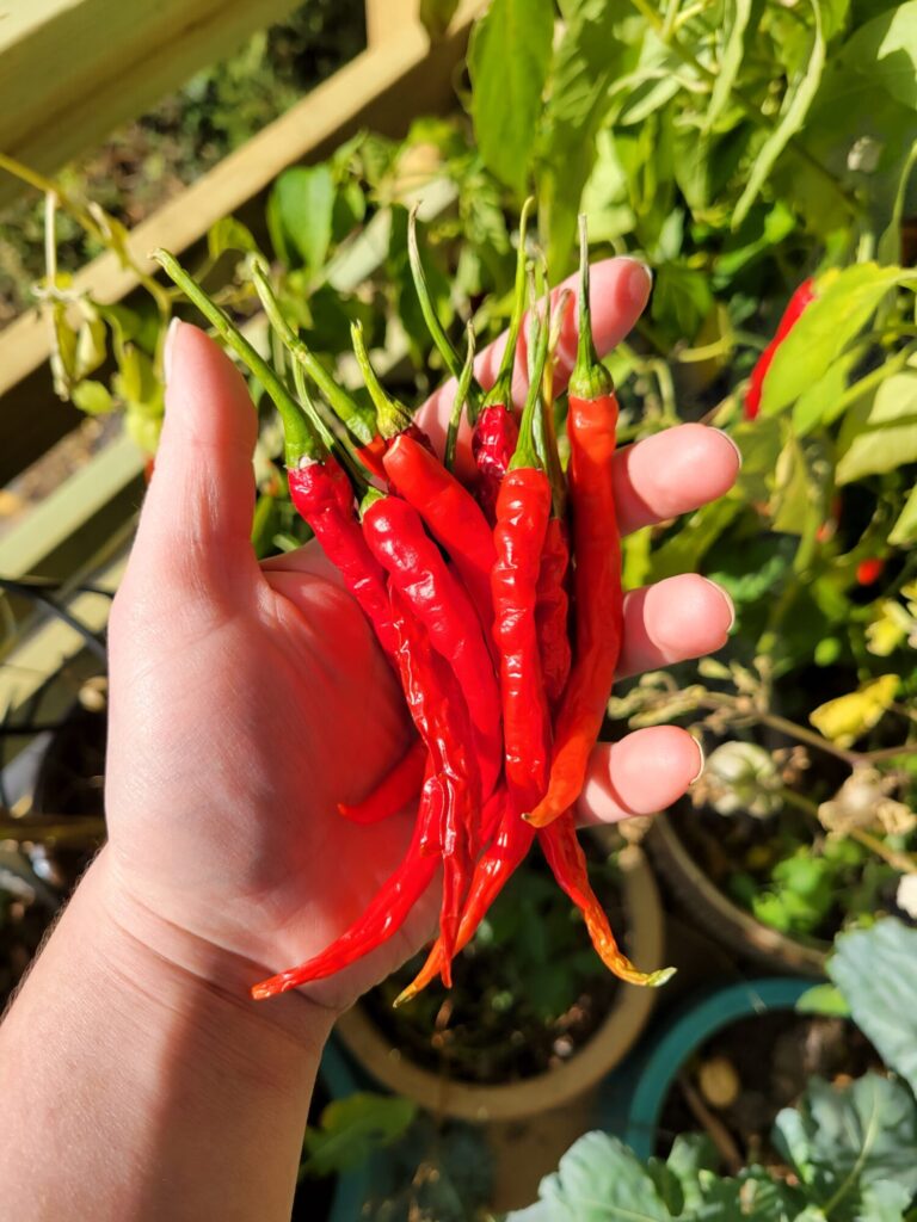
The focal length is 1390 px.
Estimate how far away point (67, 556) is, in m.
0.451
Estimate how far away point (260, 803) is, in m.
0.315
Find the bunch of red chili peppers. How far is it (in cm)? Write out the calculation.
Pixel: (469, 608)
Edges: (414, 229), (445, 980)
Size in pixels = √((445 - 414)² + (980 - 229)²) = 752 px
Real size ≈ 17.0 cm
Depth = focal length × real size / size in pixels = 1390 × 17.0 / 752 = 31.4 cm
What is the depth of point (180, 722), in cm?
30.8
